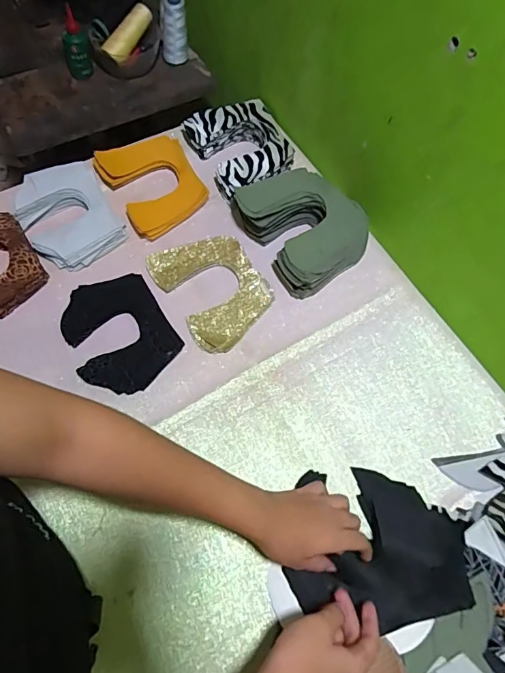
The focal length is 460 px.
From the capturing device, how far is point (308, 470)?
0.573m

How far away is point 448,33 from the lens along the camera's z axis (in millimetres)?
473

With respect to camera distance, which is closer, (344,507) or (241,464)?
(344,507)

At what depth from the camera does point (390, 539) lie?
515 mm

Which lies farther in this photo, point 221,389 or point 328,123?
point 328,123

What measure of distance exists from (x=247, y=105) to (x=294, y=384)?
46.0 centimetres

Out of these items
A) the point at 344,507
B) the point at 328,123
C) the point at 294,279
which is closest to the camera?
the point at 344,507

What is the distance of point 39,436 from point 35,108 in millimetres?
706

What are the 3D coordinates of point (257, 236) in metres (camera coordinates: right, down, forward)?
(0.007, -0.152, 0.692)

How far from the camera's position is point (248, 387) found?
1.981ft

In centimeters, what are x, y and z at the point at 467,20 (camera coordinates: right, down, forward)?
(21.0, -31.2, 45.2)

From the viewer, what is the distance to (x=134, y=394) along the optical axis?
22.96 inches

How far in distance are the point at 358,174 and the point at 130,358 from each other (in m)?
0.432

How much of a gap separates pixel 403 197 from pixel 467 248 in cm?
11.5

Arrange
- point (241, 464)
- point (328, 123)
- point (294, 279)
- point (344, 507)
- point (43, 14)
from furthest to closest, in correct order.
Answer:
point (43, 14), point (328, 123), point (294, 279), point (241, 464), point (344, 507)

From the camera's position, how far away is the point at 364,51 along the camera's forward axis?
581 millimetres

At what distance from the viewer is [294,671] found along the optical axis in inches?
15.68

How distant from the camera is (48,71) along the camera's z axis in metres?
0.798

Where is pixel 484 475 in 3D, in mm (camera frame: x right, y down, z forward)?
(278, 165, 593)

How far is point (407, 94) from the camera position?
21.73 inches

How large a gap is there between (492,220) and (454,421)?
10.02 inches

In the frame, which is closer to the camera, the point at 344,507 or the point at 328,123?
the point at 344,507

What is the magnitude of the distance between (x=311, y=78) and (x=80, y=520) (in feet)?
2.280
